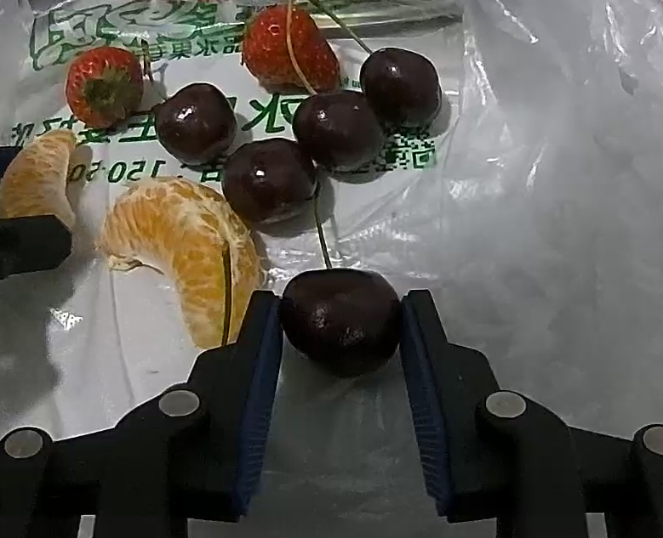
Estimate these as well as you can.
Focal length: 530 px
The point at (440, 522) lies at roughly 11.2 centimeters from the camera.
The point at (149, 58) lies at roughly 21.5 centimeters from the camera.
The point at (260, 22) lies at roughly 17.6 centimeters from the camera.
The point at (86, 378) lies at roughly 14.3 centimeters from the camera.
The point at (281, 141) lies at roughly 15.2 centimeters from the camera.
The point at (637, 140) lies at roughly 10.3 centimeters from the camera.
